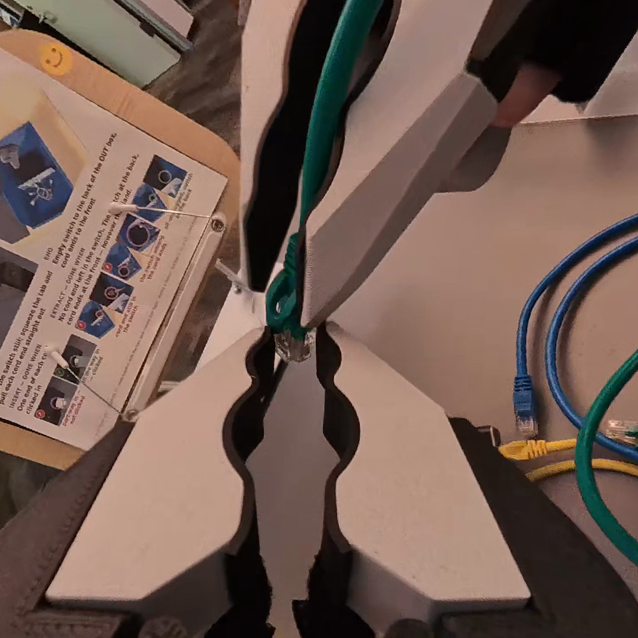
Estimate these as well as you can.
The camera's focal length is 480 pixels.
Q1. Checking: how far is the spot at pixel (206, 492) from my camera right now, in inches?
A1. 3.0

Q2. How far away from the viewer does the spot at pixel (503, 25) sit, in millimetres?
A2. 90

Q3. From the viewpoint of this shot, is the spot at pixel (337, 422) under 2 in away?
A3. no

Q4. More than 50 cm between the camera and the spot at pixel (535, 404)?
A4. no

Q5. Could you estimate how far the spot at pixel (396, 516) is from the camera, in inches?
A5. 2.9

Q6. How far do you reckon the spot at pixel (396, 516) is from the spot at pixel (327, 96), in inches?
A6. 3.3

